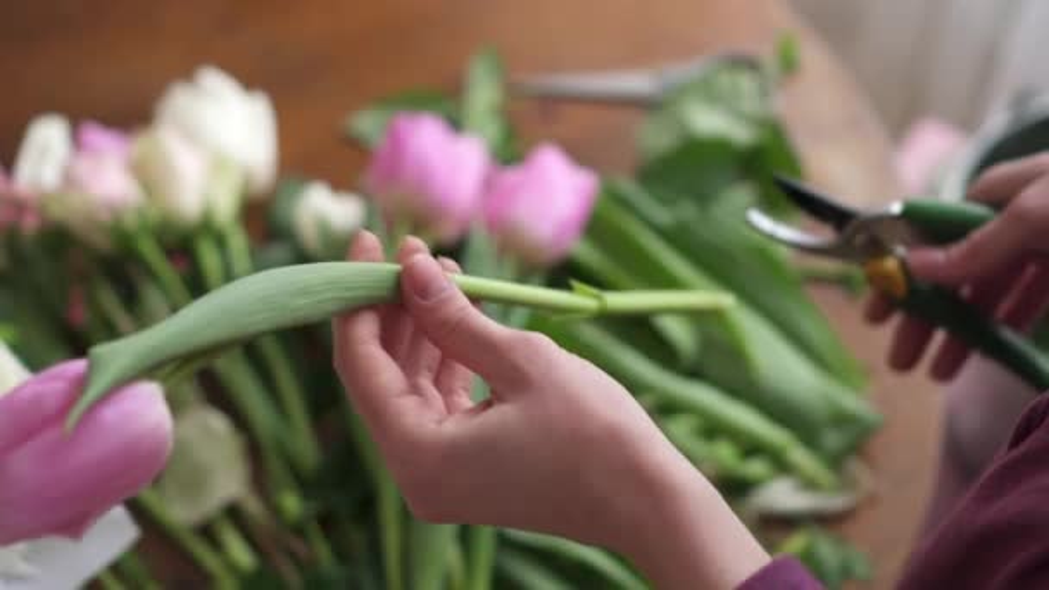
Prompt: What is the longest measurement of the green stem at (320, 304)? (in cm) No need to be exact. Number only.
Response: 21

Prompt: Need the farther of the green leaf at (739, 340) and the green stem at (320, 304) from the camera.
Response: green leaf

